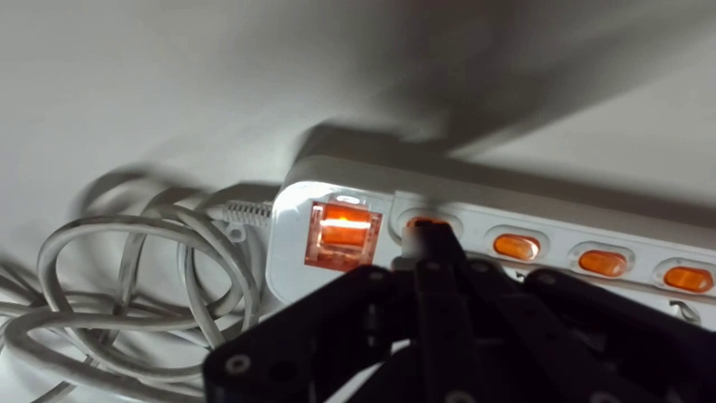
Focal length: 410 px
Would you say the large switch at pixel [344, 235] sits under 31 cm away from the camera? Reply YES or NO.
YES
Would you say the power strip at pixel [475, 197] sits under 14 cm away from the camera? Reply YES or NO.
NO
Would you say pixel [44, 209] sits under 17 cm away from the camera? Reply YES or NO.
NO
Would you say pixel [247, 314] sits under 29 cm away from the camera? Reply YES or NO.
YES
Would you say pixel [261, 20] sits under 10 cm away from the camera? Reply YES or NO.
NO
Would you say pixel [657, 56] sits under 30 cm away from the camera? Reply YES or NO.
YES
